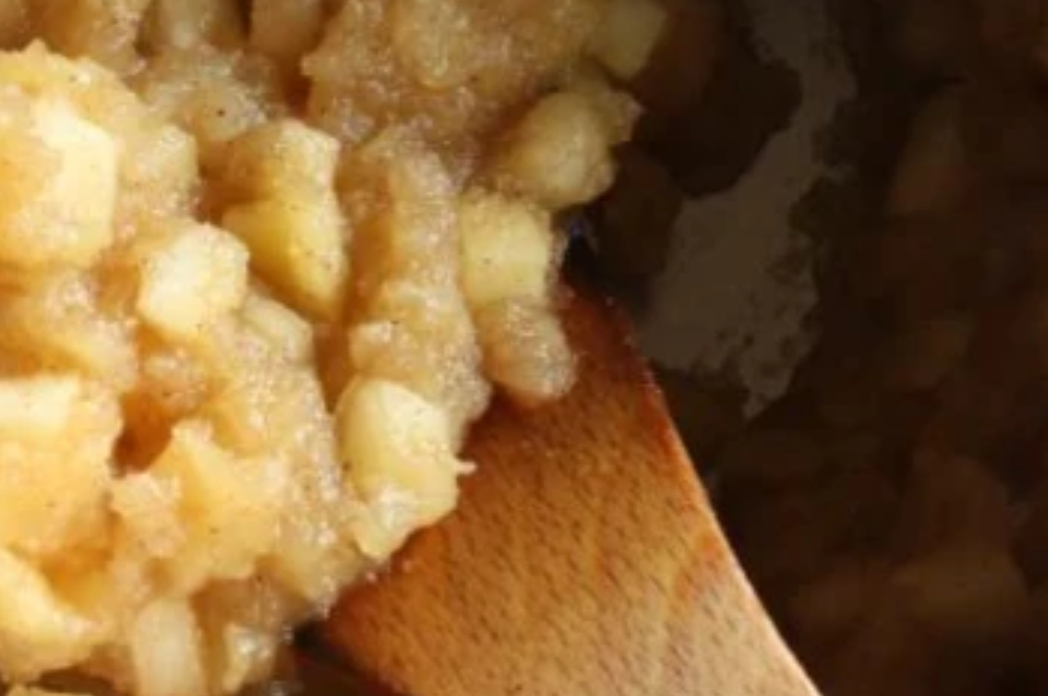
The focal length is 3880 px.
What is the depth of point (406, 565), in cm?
40.6
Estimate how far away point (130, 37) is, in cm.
41.8
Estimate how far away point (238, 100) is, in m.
0.422
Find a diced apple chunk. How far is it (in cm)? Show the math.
Position in the image: (394, 460)
Edge pixels: (376, 379), (409, 535)
Apparent size = √((409 - 376)² + (535 - 379)²) = 159 px
Real size ≈ 1.7 cm
Distance from the camera = focal length · real size / apparent size = 3880 · 1.7 / 159 = 41.5 cm
